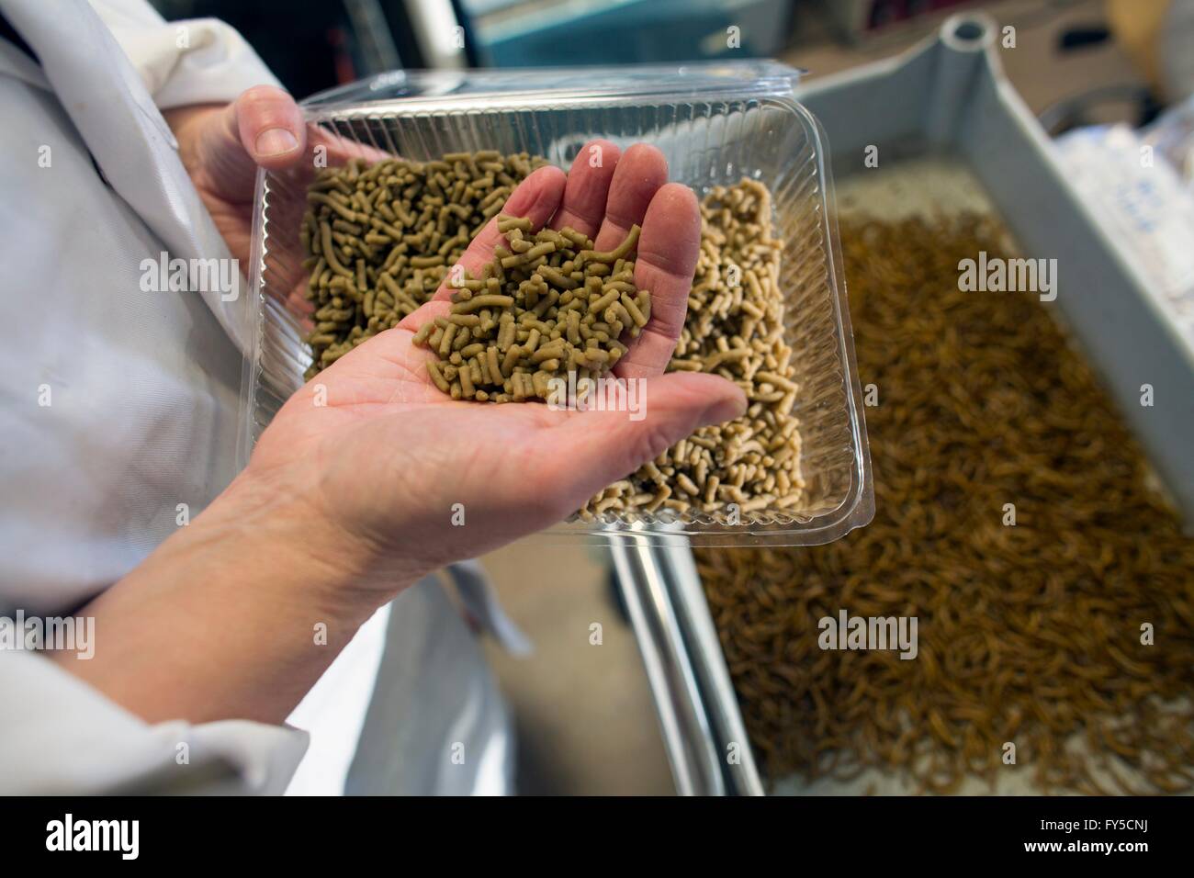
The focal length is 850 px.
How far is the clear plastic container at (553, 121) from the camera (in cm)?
33.0
